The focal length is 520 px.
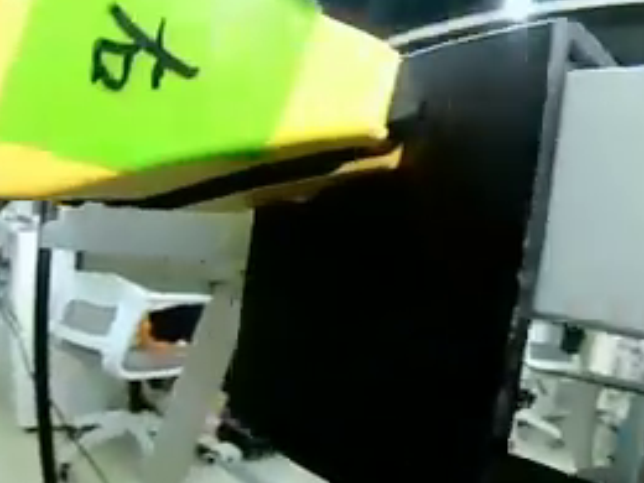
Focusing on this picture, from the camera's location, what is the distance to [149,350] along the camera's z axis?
145.4 cm

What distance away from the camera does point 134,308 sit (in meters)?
1.379

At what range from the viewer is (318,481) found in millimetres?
1668

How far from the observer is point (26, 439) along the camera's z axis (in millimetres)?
1666

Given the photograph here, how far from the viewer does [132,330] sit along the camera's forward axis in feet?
4.468

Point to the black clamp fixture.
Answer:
(385, 355)
